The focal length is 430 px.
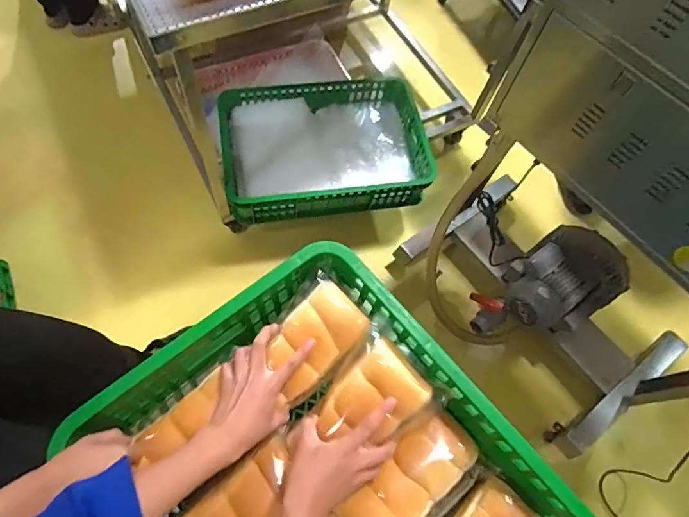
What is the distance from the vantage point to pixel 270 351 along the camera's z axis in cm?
53.5

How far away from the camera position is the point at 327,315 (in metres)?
0.571

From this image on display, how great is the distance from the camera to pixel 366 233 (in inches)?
60.50

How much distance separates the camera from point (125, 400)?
486 mm

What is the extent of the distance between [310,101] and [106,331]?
106.3 centimetres

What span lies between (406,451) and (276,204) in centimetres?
82.7

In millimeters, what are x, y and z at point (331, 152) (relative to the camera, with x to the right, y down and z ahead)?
(-45, -344, 1399)

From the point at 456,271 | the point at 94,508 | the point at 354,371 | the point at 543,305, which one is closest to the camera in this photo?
the point at 94,508

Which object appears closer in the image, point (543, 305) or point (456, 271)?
point (543, 305)

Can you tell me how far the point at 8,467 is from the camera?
0.433 meters

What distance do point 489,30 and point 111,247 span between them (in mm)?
2293

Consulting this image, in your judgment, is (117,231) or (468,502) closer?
(468,502)

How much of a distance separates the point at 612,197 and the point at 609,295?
0.260 m

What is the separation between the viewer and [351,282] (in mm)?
600

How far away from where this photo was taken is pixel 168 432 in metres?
0.513

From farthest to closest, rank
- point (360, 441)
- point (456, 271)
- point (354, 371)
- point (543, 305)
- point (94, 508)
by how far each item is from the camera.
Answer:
point (456, 271) > point (543, 305) > point (354, 371) > point (360, 441) > point (94, 508)

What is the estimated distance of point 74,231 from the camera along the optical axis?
57.76 inches

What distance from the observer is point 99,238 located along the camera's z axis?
1.486 metres

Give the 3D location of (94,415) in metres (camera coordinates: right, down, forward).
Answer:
(-0.278, 0.174, 0.461)

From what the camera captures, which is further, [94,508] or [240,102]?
[240,102]

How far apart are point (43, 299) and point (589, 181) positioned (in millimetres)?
1779

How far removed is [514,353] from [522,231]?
0.463 m

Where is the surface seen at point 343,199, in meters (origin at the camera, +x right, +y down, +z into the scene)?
(-0.007, -0.176, 1.288)
